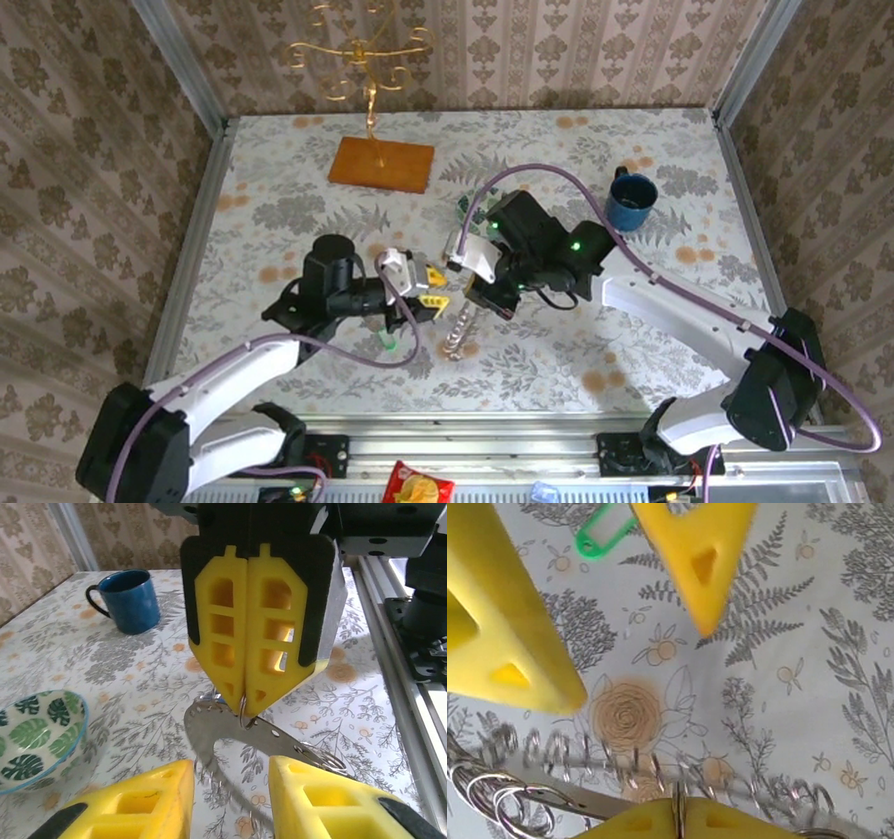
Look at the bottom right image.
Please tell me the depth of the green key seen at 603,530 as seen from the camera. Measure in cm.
It's about 28.6 cm away.
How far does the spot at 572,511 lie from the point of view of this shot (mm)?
I'd estimate 291 mm.
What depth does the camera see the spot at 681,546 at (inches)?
The depth is 3.1 in.
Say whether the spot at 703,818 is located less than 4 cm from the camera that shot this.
No
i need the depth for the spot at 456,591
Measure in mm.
Maybe 74 mm.
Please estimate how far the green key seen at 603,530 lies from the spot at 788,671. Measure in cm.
The distance is about 13.6 cm.
